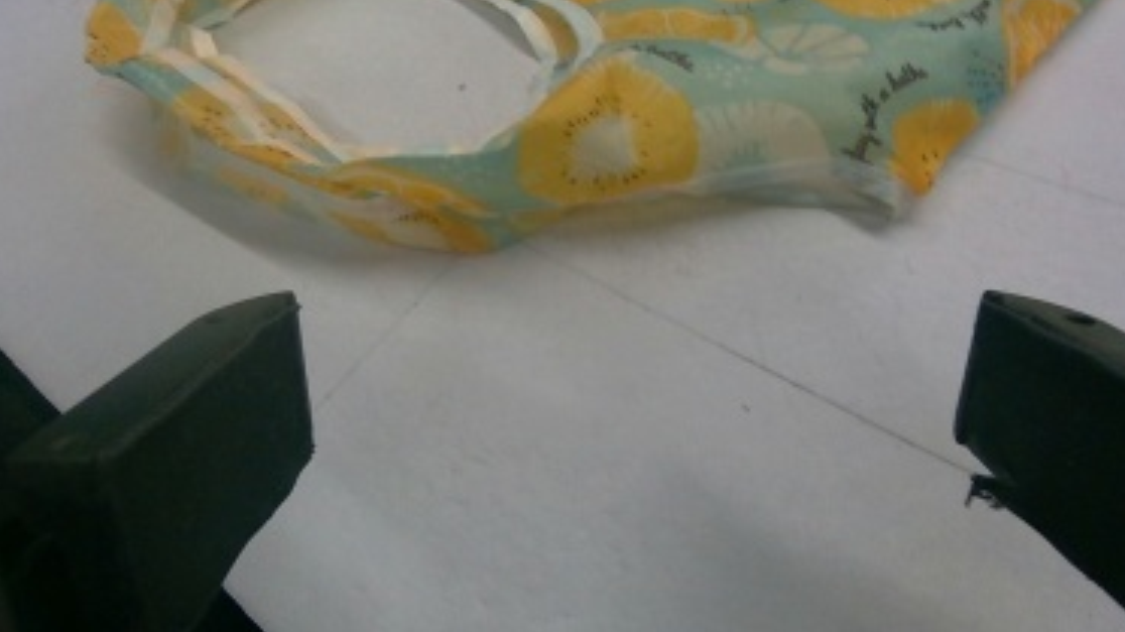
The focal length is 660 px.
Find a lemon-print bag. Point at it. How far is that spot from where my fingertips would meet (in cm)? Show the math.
Where the fingertips would meet: pixel (622, 312), depth ≈ 11.2 cm
Lemon-print bag: pixel (781, 52), depth ≈ 18.8 cm
Forward = object depth − fingertip depth = 18.8 − 11.2 = 7.6 cm
Right of the fingertips ≈ 5.2 cm
Down from the fingertips ≈ -7.0 cm
Straight-line distance = √(forward² + right² + down²) = √(7.6² + 5.2² + (-7.0)²) = 11.6 cm
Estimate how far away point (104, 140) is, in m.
0.24
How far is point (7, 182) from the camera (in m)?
0.23
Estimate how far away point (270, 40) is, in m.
0.27
